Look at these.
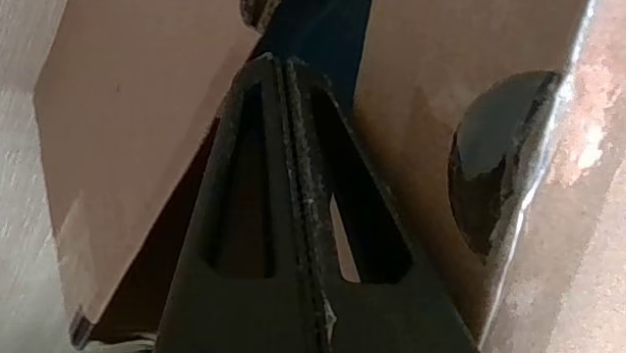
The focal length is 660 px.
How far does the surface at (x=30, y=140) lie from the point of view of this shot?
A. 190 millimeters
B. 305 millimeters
B. 305 millimeters
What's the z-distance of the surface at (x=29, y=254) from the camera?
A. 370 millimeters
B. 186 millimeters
A. 370 millimeters
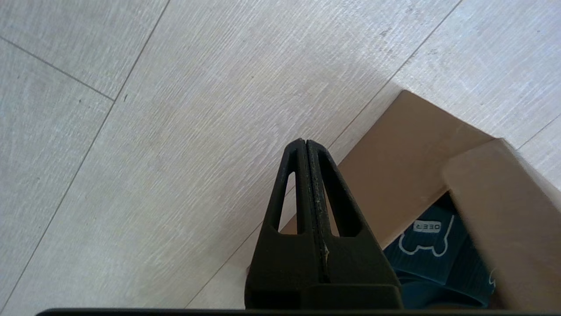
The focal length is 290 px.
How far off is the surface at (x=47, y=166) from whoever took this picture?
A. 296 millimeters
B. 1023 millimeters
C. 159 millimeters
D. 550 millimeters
A. 296 millimeters
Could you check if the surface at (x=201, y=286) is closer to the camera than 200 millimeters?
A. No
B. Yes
A. No
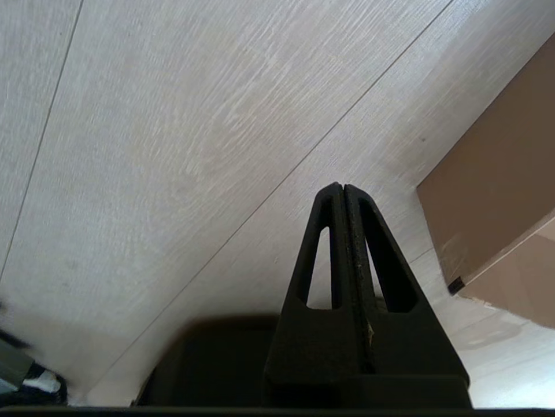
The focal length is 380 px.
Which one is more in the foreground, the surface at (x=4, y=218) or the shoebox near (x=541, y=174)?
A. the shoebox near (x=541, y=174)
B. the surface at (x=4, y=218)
A. the shoebox near (x=541, y=174)
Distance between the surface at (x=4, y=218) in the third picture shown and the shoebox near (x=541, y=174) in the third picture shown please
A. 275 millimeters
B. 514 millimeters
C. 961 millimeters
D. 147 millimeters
B. 514 millimeters
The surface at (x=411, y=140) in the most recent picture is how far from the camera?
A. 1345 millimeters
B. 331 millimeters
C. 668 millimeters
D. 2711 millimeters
B. 331 millimeters
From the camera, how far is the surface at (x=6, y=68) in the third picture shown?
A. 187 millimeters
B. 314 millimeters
B. 314 millimeters
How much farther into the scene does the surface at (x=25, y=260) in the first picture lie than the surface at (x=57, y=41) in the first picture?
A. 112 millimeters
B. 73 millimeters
A. 112 millimeters
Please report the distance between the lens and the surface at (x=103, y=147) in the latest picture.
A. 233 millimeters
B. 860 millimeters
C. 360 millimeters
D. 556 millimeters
C. 360 millimeters
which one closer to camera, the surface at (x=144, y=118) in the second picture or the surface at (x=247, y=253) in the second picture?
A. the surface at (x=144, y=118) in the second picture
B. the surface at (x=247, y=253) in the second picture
A. the surface at (x=144, y=118) in the second picture
